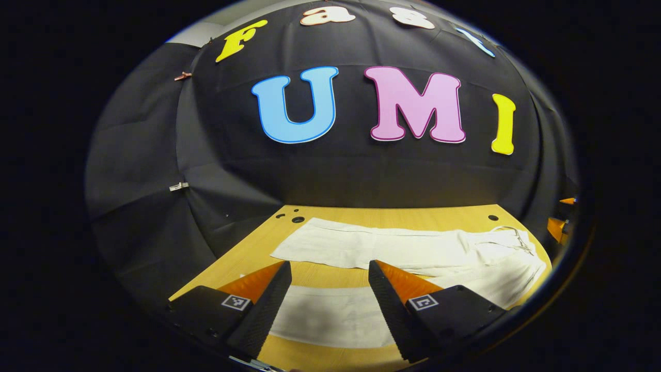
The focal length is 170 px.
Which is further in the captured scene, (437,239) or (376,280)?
(437,239)

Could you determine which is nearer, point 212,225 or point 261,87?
point 261,87

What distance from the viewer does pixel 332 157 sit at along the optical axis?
0.564 meters

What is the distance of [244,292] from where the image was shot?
7.9cm

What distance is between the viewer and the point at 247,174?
0.680m

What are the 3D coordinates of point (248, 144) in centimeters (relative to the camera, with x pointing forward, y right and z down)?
(59.0, -33.0, -20.8)

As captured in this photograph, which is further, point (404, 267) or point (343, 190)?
point (343, 190)

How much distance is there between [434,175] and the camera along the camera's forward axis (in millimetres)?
513

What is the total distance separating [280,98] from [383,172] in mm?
471

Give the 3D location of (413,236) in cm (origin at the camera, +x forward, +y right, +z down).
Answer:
(43.1, 25.1, 15.9)

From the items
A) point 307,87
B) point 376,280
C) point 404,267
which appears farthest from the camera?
point 307,87

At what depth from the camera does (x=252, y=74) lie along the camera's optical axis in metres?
0.429

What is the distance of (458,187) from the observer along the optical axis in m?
0.514

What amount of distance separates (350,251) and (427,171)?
1.320ft

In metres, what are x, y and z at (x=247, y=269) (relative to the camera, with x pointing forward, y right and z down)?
(0.370, -0.232, 0.253)

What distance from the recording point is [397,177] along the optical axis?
1.825 ft

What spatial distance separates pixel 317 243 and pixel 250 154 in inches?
18.81

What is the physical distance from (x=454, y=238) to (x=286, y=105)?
710 mm

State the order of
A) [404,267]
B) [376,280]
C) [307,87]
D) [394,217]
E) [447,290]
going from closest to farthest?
[447,290] → [376,280] → [404,267] → [307,87] → [394,217]

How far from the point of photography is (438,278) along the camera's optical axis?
10.34 inches

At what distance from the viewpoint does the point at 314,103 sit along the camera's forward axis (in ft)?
1.531

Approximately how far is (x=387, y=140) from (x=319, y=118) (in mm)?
231

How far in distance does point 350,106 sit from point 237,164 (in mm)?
543
